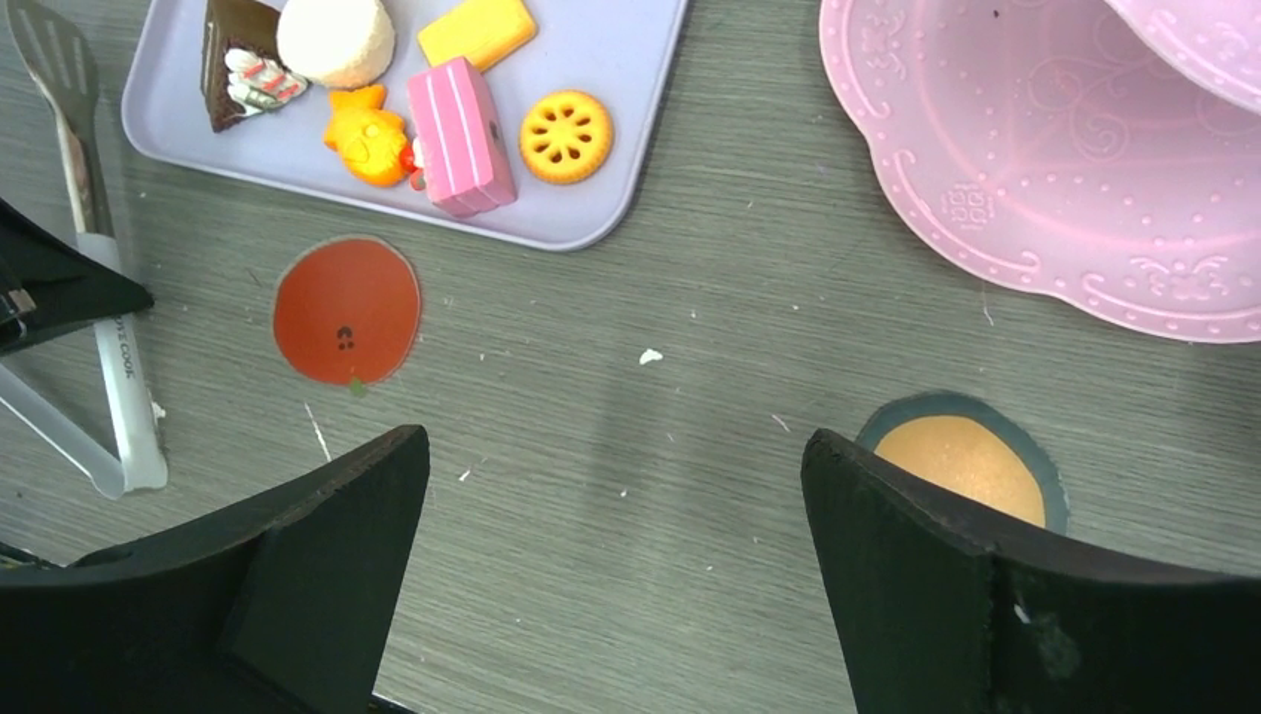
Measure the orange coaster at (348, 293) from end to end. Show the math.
Actual size ≈ 7.7 cm
Opposite edges: (347, 237), (347, 384)
Apparent size = 384 - 237 = 147 px
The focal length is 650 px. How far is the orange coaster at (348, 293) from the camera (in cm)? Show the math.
Depth = focal length * actual size / apparent size = 650 * 7.7 / 147 = 34.0 cm
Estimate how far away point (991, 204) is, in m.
0.259
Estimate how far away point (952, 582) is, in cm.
8.2
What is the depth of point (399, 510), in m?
0.132
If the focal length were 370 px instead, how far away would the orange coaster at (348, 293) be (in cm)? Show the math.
Depth = focal length * actual size / apparent size = 370 * 7.7 / 147 = 19.4 cm
